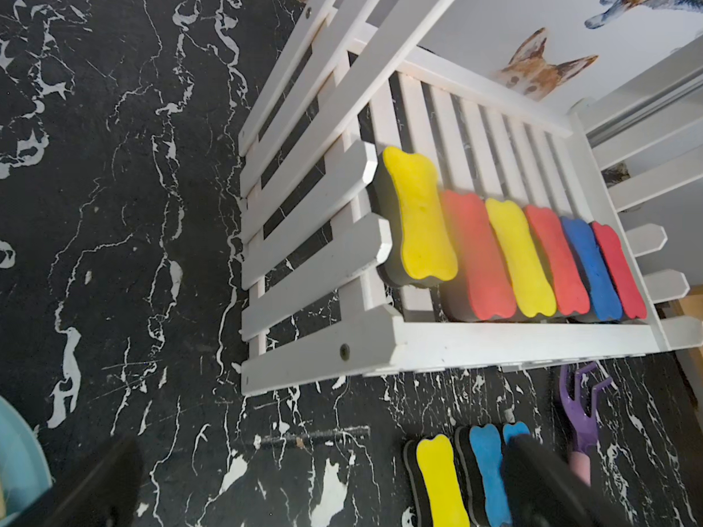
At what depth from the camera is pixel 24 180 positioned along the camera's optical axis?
0.764ft

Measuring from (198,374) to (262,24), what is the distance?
34.0cm

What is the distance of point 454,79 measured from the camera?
0.293 m

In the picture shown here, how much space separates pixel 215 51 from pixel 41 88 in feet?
0.496

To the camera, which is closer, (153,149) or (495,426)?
(153,149)

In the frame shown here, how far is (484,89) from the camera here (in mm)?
314

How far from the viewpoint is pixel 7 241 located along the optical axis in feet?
0.720

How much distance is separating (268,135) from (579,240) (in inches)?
9.02

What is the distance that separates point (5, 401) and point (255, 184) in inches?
7.69

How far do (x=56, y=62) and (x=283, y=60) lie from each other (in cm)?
17.5

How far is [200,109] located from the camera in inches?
12.63

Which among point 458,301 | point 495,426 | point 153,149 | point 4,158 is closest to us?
point 458,301

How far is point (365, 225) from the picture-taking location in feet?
0.533

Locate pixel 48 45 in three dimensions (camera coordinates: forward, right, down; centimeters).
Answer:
(26.5, -23.1, -15.5)

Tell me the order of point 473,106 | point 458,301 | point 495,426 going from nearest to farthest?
1. point 458,301
2. point 473,106
3. point 495,426

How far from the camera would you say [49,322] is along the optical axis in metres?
0.221

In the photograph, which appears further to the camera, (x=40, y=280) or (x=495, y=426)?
(x=495, y=426)

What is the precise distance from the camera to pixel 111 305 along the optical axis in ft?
0.793

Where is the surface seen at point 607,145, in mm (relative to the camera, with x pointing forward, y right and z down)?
(356, 227, -101)

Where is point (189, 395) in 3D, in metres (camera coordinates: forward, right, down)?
(0.252, -0.109, 0.081)

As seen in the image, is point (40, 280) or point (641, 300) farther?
point (641, 300)

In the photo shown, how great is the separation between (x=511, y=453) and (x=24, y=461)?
233mm

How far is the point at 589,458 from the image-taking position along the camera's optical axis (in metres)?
0.453
